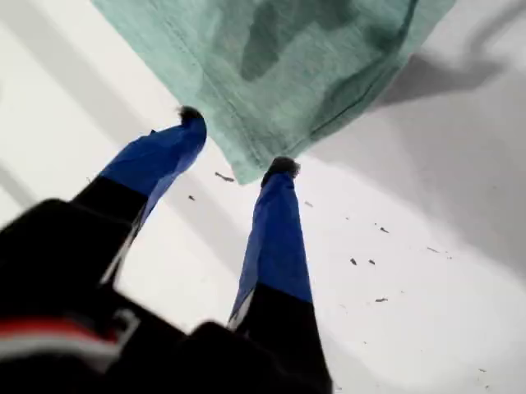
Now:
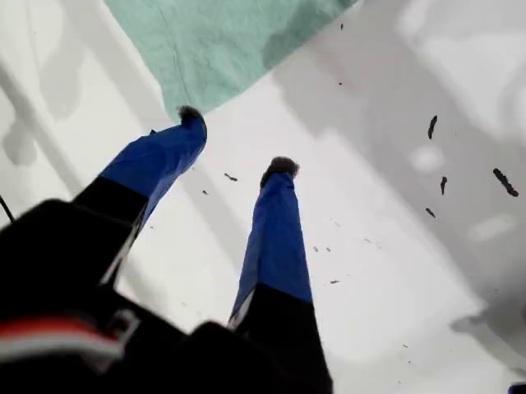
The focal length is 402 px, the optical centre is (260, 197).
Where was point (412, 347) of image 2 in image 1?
[494, 372]
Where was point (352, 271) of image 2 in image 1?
[407, 287]
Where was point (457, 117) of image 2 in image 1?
out of view
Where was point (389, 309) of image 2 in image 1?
[461, 330]
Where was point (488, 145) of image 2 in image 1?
out of view
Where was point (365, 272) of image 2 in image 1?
[427, 289]
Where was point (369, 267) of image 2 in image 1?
[433, 282]
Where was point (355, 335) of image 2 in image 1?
[412, 357]
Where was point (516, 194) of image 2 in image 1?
out of view
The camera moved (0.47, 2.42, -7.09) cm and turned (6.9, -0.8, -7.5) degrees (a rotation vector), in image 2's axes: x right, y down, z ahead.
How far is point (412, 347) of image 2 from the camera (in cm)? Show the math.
Match in image 1: (494, 372)
Lens distortion: small
Without the rotation = (494, 372) rotated by (-6.9, 0.8, 7.5) degrees = (488, 467)
Parallax in y = 467 − 347 = 120 px
Pixels from centre = 467 − 197 = 270 px
Depth = (focal length × move down − pixels from centre × move ahead) / parallax = (402 × 2.42 − 270 × (-7.09)) / 120 = (972.84 − (-1914.3)) / 120 = 2887.14 / 120 = 24.1 cm
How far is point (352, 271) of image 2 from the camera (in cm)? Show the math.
Match in image 1: (407, 287)
Lens distortion: small
Without the rotation = (407, 287) rotated by (-6.9, 0.8, 7.5) degrees = (402, 360)
Parallax in y = 360 − 271 = 89 px
Pixels from centre = 360 − 197 = 163 px
Depth = (focal length × move down − pixels from centre × move ahead) / parallax = (402 × 2.42 − 163 × (-7.09)) / 89 = (972.84 − (-1155.67)) / 89 = 2128.51 / 89 = 23.9 cm
